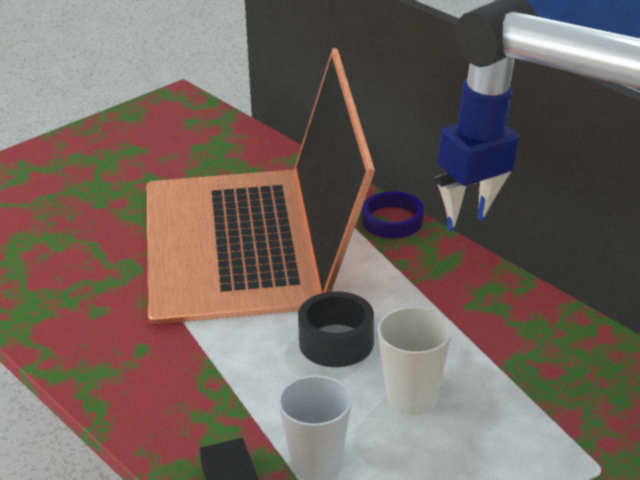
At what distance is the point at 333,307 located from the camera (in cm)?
161.7

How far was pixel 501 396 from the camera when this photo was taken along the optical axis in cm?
151.1

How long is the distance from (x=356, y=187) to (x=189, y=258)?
30.2 centimetres

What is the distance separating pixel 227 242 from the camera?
70.01 inches

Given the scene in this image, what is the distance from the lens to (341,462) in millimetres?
1410

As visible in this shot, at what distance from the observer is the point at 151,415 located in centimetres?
149.9

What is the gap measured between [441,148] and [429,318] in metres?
0.207

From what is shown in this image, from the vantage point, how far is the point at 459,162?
145.2 cm

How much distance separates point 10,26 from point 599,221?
2.664m

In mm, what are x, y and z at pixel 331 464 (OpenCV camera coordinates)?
(13, 255, 1385)

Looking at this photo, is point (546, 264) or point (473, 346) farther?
point (546, 264)

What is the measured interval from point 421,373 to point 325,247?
306mm

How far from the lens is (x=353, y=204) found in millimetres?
1583

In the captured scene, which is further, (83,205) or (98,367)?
(83,205)

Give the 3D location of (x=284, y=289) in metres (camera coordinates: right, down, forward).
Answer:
(-0.049, 0.068, 1.682)

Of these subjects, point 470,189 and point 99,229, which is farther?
point 470,189

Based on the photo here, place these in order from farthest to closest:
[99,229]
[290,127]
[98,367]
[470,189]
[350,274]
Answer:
[290,127]
[470,189]
[99,229]
[350,274]
[98,367]

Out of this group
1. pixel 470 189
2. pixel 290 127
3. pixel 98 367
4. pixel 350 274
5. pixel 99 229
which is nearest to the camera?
pixel 98 367

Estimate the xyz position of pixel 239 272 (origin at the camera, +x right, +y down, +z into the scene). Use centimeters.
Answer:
(-11.3, 4.6, 171.5)

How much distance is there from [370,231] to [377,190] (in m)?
0.119

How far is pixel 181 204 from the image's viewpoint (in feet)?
6.119

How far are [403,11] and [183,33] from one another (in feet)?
6.689

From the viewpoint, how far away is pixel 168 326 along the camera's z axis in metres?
1.643
